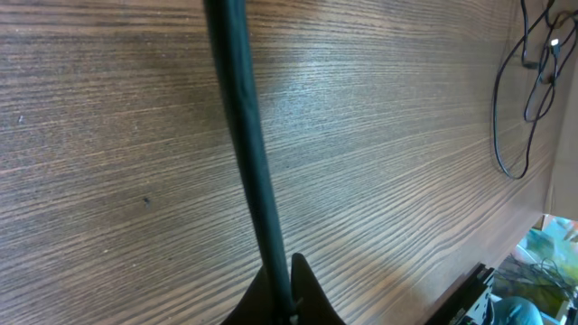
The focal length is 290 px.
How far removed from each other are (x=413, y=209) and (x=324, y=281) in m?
0.128

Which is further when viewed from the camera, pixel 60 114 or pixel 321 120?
pixel 321 120

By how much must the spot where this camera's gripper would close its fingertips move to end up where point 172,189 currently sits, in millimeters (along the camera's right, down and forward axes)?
(-57, -21, 48)

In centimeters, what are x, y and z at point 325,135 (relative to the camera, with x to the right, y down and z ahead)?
(2.4, -1.9, 20.1)

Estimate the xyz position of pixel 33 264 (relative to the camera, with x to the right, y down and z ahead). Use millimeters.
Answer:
(-101, 40, 115)

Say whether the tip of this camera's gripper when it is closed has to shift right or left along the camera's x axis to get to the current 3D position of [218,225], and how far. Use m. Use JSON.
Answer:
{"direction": "left", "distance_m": 0.039}

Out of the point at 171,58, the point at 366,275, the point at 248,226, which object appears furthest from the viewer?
the point at 366,275

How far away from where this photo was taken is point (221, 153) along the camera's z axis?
15.6 centimetres

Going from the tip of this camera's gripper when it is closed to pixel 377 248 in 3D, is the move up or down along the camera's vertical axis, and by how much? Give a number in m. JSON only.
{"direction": "down", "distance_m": 0.045}

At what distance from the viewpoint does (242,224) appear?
0.172 meters

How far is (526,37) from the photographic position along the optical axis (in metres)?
0.404

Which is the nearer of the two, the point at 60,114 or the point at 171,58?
the point at 60,114

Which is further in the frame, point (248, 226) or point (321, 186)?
point (321, 186)

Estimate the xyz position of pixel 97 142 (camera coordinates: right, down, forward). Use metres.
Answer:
(-0.079, -0.009, 0.120)

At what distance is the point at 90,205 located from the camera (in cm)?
12.3

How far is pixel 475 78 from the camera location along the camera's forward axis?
330 mm

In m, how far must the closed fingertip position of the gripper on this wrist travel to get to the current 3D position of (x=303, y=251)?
0.119

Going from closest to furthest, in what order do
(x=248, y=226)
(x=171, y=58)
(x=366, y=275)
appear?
1. (x=171, y=58)
2. (x=248, y=226)
3. (x=366, y=275)

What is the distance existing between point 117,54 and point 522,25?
0.484 metres

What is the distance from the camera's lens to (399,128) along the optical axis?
25.4 centimetres

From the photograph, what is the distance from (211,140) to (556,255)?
2.645 metres

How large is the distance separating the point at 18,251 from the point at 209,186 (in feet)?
0.256

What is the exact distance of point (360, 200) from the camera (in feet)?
0.785

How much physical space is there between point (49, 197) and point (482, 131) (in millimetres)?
434

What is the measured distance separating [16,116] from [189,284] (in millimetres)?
108

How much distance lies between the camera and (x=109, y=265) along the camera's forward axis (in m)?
0.132

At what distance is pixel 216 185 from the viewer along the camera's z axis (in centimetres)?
15.7
